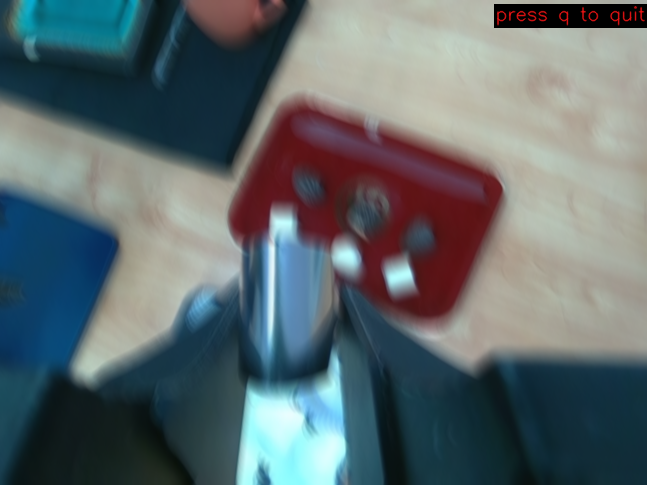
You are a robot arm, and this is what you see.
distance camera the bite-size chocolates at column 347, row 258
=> About 419 mm.
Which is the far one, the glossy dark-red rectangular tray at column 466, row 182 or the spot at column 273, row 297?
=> The glossy dark-red rectangular tray at column 466, row 182.
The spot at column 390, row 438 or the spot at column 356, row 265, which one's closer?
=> The spot at column 390, row 438.
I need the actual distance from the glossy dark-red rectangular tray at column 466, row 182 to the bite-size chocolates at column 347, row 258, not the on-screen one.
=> About 138 mm.
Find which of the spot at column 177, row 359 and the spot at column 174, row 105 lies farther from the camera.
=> The spot at column 174, row 105.
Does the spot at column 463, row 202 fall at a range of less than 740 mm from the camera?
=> Yes.
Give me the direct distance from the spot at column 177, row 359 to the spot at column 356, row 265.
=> About 344 mm.
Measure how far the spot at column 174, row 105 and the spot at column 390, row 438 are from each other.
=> About 477 mm.
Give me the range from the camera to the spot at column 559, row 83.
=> About 444 mm.
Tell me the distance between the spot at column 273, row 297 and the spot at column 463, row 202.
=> About 354 mm.
